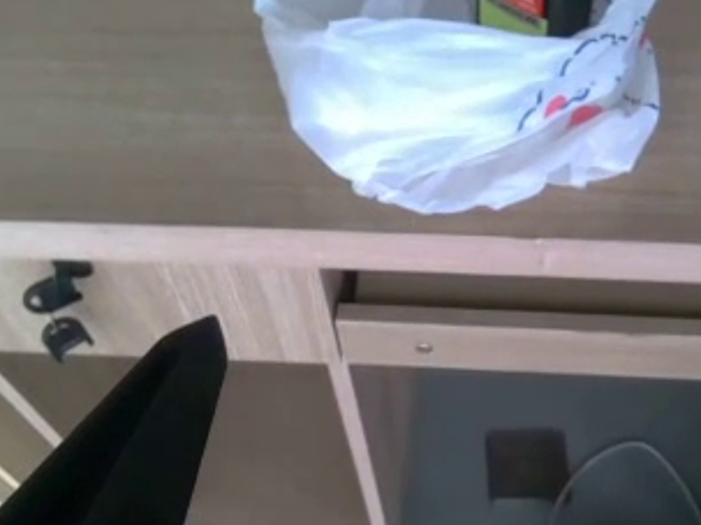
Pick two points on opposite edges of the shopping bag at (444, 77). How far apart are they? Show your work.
Actual size ≈ 19.5 cm
Endpoints: (278, 77), (658, 77)
Size in pixels = 658 - 278 = 380 px
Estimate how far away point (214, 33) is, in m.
0.481
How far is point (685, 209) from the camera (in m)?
0.398
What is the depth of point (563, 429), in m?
1.098
